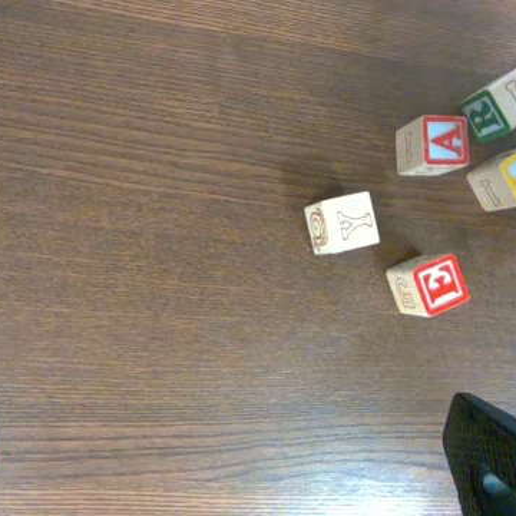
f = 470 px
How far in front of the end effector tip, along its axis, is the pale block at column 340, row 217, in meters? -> 0.175 m along the approach axis.
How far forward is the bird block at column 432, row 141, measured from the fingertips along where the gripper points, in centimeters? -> Something like 20.5 cm.
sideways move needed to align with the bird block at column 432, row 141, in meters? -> Looks like 0.124 m to the right.
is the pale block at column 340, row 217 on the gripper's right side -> Yep
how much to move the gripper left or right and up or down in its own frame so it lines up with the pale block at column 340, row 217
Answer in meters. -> The gripper should go 0.067 m to the right and 0.022 m down.
